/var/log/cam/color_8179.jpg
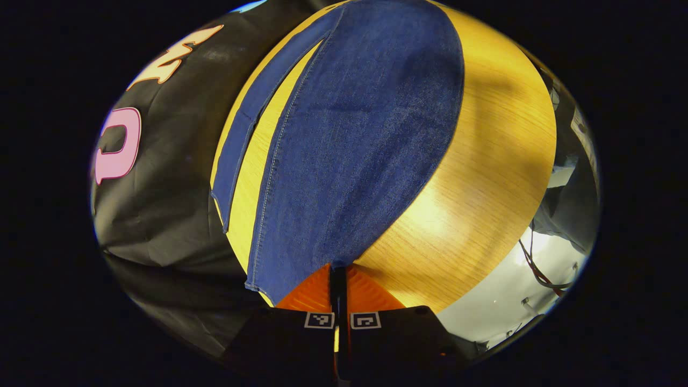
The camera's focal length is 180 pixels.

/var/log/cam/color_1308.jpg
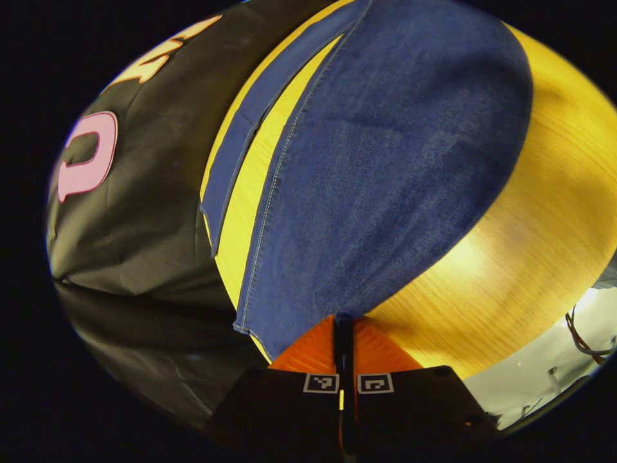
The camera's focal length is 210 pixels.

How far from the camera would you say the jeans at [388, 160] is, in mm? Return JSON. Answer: {"estimate_mm": 108}
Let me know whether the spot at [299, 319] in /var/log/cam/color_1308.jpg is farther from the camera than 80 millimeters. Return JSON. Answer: {"estimate": true}
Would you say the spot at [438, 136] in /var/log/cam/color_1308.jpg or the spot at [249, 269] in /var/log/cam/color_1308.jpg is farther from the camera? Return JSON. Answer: {"estimate": "spot at [249, 269] in /var/log/cam/color_1308.jpg"}
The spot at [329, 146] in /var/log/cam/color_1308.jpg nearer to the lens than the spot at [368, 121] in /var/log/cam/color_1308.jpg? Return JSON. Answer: {"estimate": false}
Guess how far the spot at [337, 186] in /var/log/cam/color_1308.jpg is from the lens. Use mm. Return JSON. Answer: {"estimate_mm": 141}
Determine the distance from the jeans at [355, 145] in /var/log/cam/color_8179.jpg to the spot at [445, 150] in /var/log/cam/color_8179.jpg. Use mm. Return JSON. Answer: {"estimate_mm": 67}
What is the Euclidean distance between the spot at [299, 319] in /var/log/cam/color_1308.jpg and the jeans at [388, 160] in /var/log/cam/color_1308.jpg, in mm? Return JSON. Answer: {"estimate_mm": 170}
